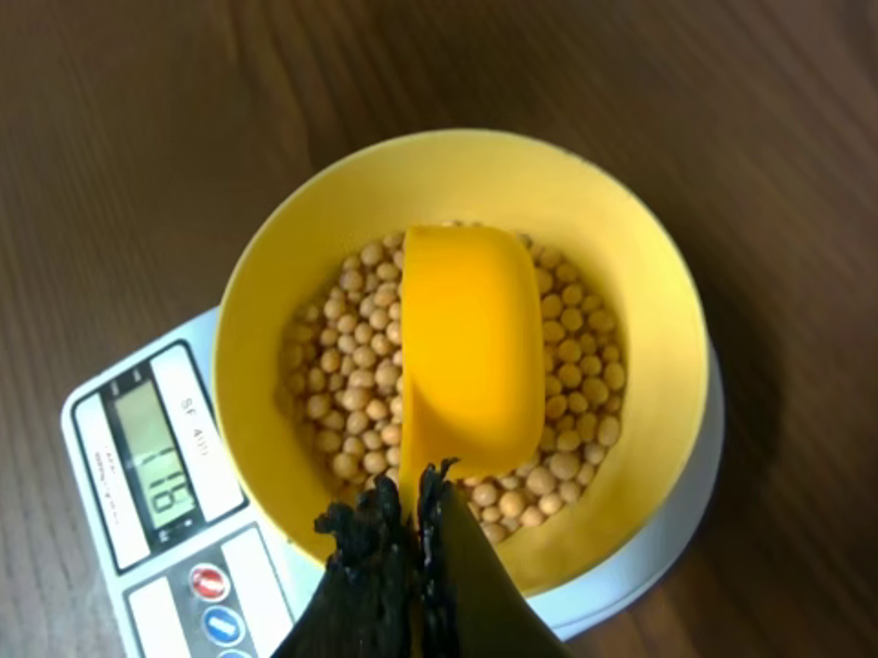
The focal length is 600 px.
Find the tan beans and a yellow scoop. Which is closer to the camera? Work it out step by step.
Tan beans: pixel (582, 384), depth: about 16.6 cm
Yellow scoop: pixel (469, 348), depth: about 13.0 cm
Depths: 13.0 < 16.6
Closer: yellow scoop
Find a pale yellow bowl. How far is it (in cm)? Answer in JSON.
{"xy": [271, 275], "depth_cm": 16.7}
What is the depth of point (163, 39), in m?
0.299
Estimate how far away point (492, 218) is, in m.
0.177
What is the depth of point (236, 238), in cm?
25.8
